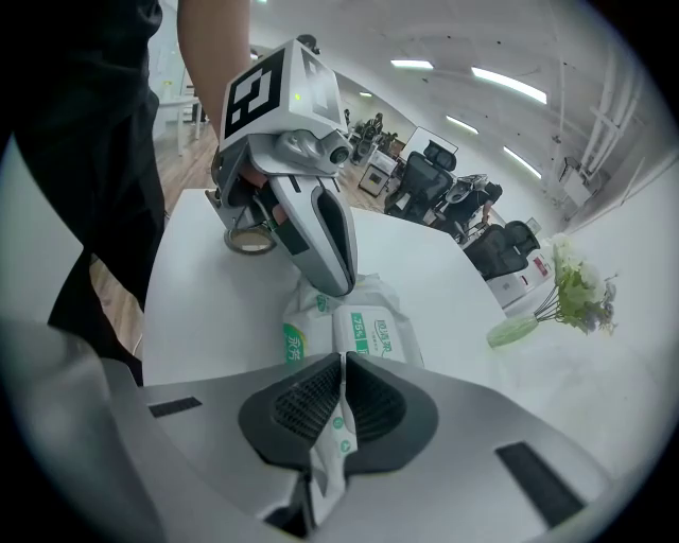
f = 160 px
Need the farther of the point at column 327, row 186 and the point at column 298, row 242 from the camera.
The point at column 327, row 186.
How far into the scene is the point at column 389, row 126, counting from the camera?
142.7 inches.
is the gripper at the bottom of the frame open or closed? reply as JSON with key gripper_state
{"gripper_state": "closed"}
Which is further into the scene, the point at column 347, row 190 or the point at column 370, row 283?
The point at column 347, row 190.
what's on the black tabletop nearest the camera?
The tabletop is white, not black.
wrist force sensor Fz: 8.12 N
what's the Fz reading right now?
8.12 N
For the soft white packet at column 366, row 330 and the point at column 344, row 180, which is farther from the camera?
The point at column 344, row 180.
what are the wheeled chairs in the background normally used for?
They're for sitting on, usually while working at a desk.
